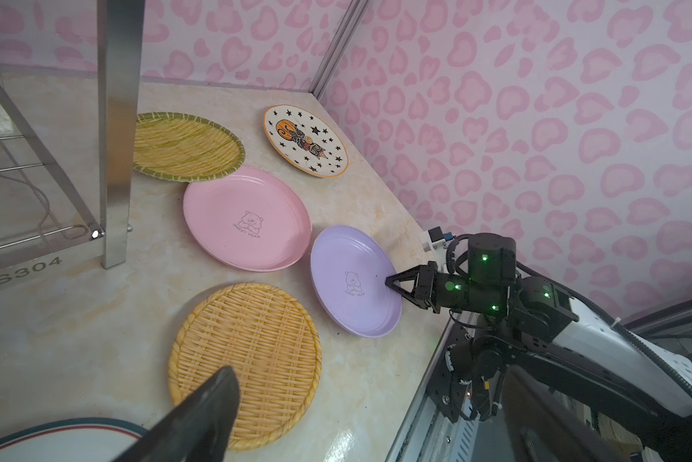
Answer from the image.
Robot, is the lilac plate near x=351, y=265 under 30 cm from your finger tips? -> no
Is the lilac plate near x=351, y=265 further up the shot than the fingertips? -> yes
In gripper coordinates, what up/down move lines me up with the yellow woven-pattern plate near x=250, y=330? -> down: 19.1 cm
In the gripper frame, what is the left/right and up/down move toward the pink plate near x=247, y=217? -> left: 20.2 cm, down: 11.0 cm
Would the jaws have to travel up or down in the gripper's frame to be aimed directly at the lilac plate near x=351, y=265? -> down
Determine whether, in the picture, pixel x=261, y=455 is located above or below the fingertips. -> below
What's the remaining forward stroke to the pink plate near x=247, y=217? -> 35.5 cm
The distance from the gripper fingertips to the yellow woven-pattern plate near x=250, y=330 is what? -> 31.9 cm
